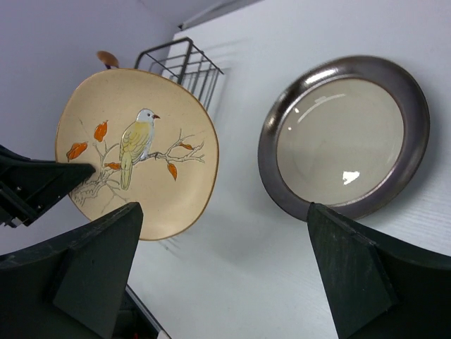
Q1. Does the plate at x=130, y=123 lie left or right of the jaws?
A1. left

Q2. How far does the TCP still need to travel forward to reach the level of the plate at x=130, y=123?
A2. 17.2 cm

